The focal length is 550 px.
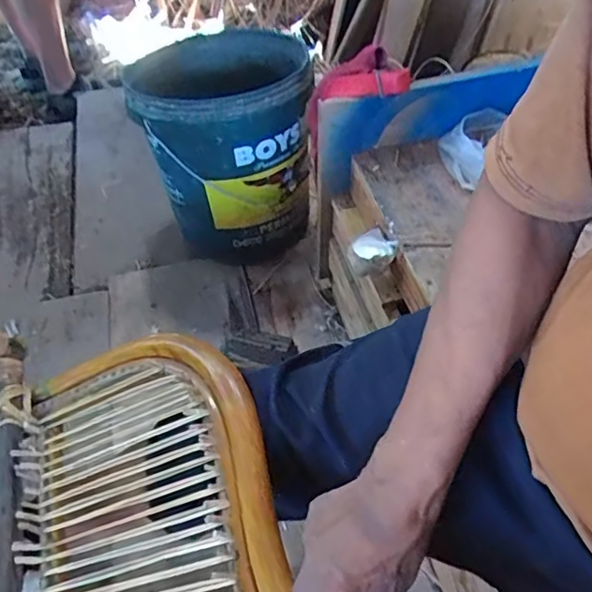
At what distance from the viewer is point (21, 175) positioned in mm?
1237

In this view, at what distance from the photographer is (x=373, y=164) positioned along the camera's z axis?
2.403 ft

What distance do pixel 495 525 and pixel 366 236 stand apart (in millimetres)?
383

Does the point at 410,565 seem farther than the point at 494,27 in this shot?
No

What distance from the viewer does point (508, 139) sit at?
0.35 metres

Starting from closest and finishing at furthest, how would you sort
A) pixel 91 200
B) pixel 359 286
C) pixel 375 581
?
pixel 375 581 → pixel 359 286 → pixel 91 200

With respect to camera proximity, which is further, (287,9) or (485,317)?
(287,9)

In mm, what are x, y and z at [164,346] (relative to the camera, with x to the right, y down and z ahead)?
(-133, 51, 553)

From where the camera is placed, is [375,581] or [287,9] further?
[287,9]

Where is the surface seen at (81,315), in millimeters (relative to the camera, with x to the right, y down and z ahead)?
(-372, 33, 949)

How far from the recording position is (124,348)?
58.3 cm

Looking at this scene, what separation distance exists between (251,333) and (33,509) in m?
0.42

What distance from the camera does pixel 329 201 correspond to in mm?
808

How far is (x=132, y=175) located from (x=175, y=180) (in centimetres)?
37.1

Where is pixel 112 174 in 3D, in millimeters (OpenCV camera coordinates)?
(-409, -271, 1223)

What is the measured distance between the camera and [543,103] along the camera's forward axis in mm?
327

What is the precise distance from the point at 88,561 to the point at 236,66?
33.69 inches

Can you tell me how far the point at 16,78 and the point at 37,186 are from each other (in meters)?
0.83

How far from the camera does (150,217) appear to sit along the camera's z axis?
3.729 feet

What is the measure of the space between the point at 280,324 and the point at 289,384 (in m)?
0.43

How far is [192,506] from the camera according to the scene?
45.8 cm

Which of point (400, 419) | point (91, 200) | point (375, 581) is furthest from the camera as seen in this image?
point (91, 200)

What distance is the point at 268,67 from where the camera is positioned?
3.504ft
